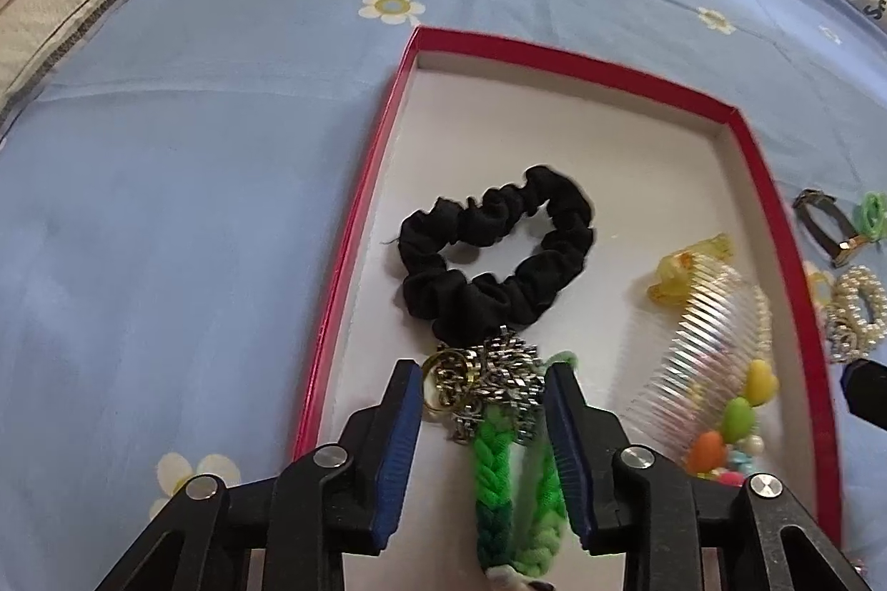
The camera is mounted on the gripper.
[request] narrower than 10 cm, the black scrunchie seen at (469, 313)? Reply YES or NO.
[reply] YES
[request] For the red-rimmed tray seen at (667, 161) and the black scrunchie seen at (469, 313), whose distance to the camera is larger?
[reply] The red-rimmed tray is the more distant one.
